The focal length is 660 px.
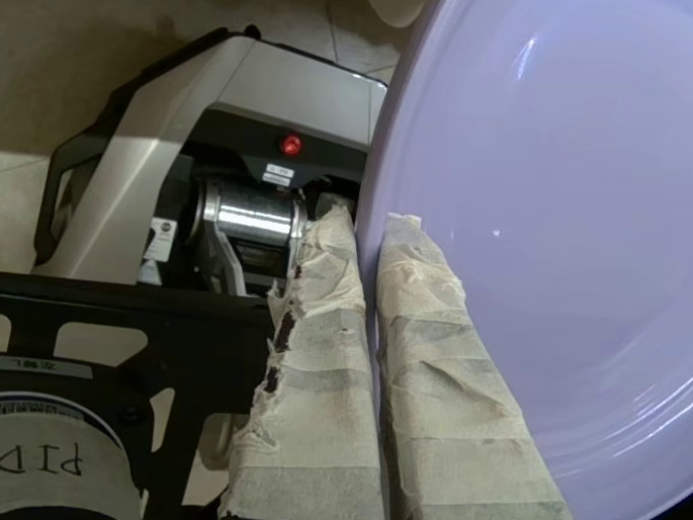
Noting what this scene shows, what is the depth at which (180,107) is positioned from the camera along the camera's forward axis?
2.697ft

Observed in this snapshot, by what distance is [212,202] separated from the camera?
0.94 m

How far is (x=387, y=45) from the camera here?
116.7 cm

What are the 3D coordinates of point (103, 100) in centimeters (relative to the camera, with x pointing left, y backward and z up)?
(37.5, -100.5, 24.6)

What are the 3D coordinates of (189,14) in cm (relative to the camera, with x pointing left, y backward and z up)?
(24.2, -101.4, 37.8)

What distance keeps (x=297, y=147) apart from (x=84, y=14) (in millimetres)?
381

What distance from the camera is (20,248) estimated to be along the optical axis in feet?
3.38

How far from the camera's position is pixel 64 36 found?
0.95m

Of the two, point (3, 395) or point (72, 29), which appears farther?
point (72, 29)

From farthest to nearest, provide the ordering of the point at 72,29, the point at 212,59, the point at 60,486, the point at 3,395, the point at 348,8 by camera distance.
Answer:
1. the point at 348,8
2. the point at 72,29
3. the point at 212,59
4. the point at 3,395
5. the point at 60,486

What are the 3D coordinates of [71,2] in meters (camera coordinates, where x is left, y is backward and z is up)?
(0.399, -0.941, 0.373)

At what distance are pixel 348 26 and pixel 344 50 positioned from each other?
0.125 feet

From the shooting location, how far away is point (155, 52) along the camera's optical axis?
3.324 ft

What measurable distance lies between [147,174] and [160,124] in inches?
2.61

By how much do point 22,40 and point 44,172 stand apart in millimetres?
194

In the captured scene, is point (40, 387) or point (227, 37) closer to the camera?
point (40, 387)

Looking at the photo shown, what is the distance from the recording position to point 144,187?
2.775ft

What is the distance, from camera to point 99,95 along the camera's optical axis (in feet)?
3.28

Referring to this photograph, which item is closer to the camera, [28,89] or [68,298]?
[68,298]

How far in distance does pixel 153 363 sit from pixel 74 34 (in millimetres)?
857

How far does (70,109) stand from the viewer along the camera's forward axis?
990 mm

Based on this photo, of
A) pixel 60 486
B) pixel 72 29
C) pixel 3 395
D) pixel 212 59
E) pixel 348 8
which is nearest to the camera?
pixel 60 486

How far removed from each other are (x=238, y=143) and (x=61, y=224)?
26.3 cm
